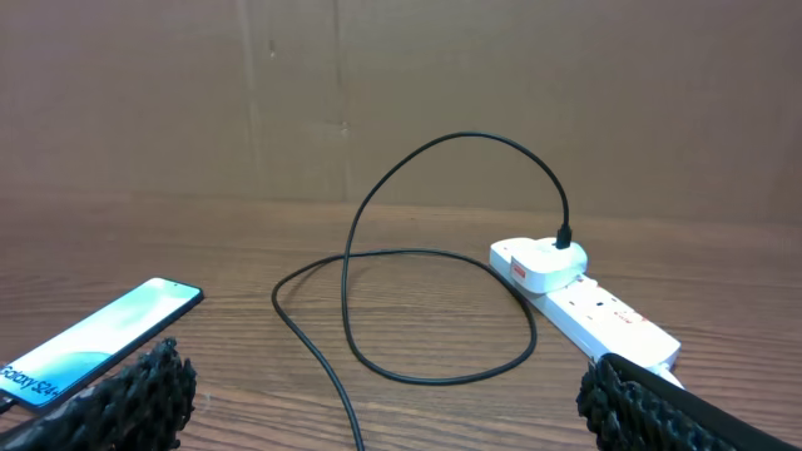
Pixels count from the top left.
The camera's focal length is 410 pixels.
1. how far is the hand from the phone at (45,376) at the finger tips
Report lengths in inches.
14.6in.
